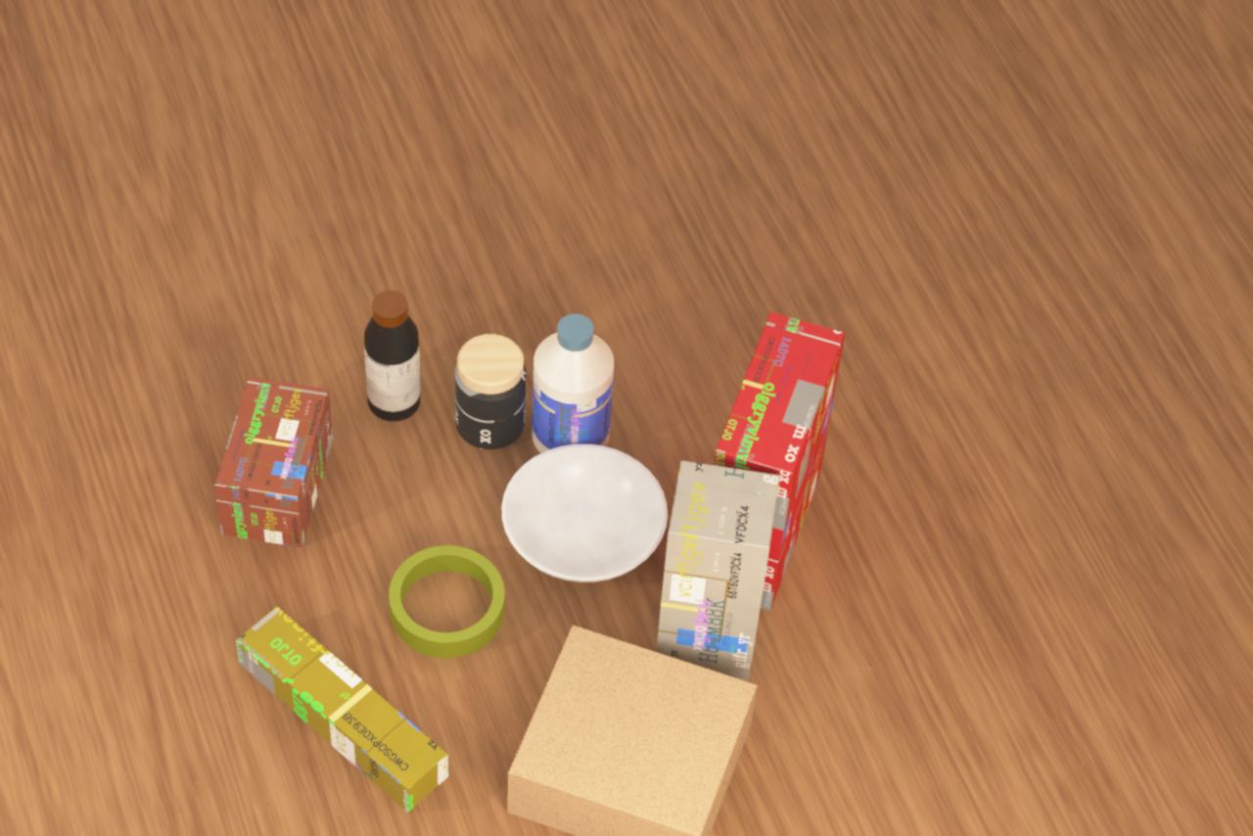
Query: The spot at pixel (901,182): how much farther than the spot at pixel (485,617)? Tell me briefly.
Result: Just about 0.34 m.
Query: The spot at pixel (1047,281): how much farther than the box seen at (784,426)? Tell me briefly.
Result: Just about 0.36 m.
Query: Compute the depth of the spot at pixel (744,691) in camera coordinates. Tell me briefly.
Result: Its depth is about 2.09 m.
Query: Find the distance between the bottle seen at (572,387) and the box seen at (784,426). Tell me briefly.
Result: roughly 0.22 m
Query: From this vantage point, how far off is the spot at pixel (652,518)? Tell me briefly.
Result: Its depth is about 2.24 m.
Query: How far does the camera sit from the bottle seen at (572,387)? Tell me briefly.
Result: Roughly 2.21 m from the viewpoint.
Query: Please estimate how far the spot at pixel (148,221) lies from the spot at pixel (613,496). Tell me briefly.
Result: Straight line: 0.52 m.
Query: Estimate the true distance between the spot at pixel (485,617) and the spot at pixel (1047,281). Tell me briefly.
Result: Estimated: 0.64 m.
